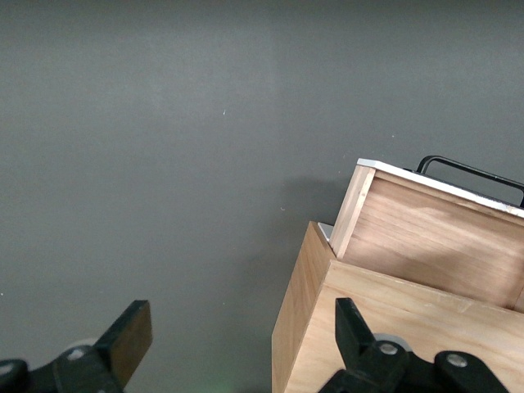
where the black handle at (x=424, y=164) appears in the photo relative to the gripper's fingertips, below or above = above
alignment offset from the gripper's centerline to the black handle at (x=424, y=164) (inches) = right 9, then up 3
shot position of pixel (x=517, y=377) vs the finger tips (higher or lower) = lower
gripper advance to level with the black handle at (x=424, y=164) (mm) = 270
